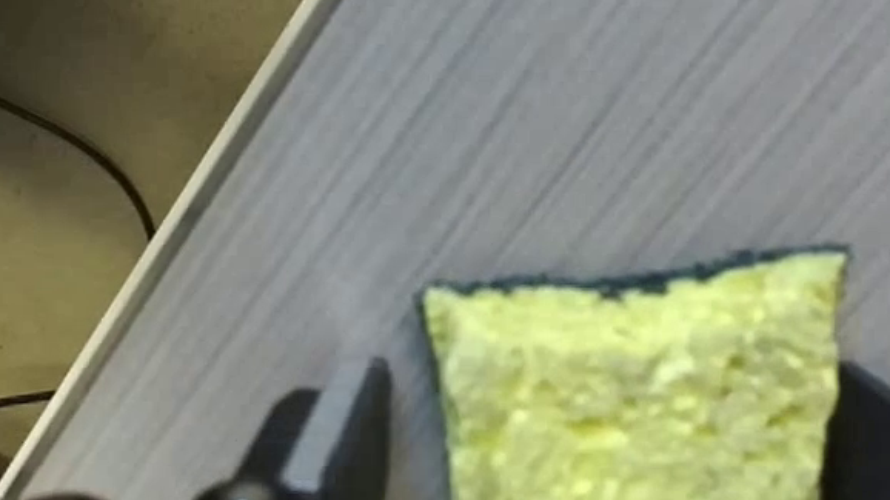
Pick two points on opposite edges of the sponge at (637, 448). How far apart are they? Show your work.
True size: about 5.0 cm
Opposite edges: (444, 437), (823, 459)
Size in the image = sqrt((823 - 444)^2 + (459 - 437)^2) = 380 px
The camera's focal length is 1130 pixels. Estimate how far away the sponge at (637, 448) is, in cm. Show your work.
Depth = focal length * true size / size in the image = 1130 * 5.0 / 380 = 14.9 cm
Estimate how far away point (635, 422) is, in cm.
14.7
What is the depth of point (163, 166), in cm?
117.3
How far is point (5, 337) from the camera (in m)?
1.240
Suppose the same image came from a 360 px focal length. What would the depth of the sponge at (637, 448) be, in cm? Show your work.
Depth = focal length * true size / size in the image = 360 * 5.0 / 380 = 4.7 cm
